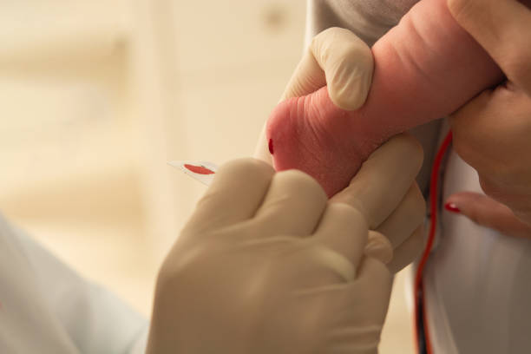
1. Estimate depth: the white latex glove seen at [350, 94]. Roughly is fine.
roughly 33cm
